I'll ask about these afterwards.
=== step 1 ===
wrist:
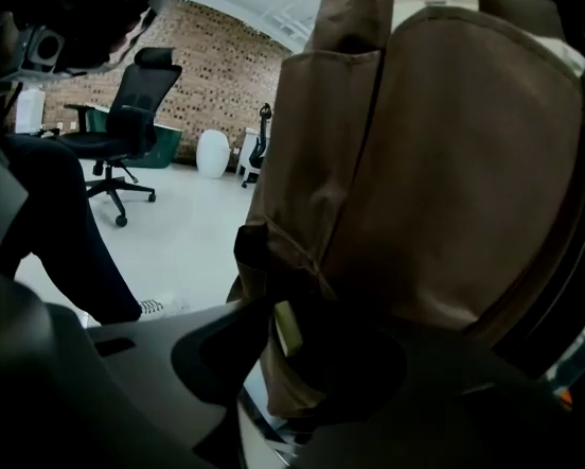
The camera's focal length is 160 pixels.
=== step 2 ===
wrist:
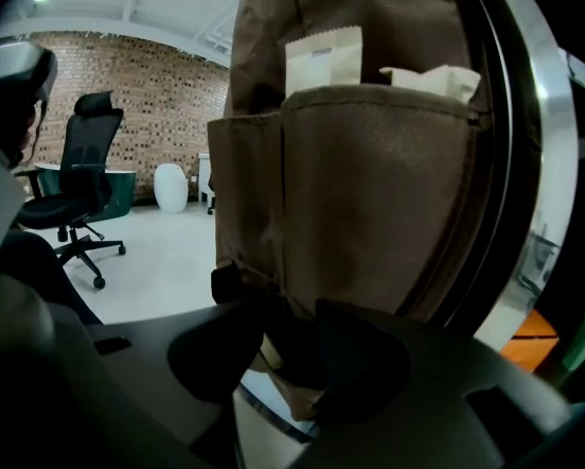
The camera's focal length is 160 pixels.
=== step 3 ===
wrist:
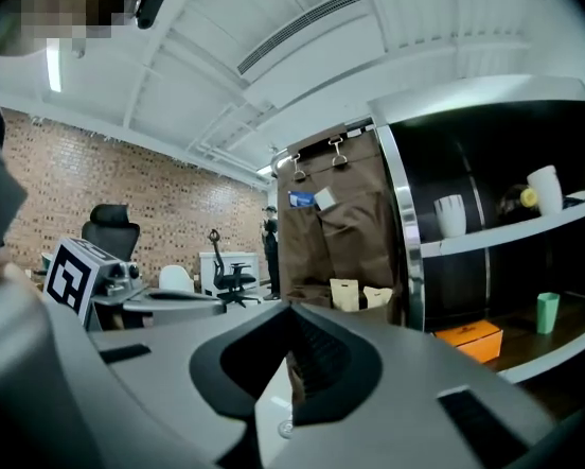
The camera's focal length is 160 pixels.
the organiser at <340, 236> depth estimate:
27 cm.
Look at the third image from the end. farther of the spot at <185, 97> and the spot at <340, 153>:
The spot at <185, 97>.
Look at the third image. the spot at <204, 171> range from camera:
268 cm.
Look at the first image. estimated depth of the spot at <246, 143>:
228 cm.
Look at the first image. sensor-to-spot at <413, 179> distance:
8 cm.
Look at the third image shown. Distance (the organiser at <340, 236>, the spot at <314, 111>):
244 cm.
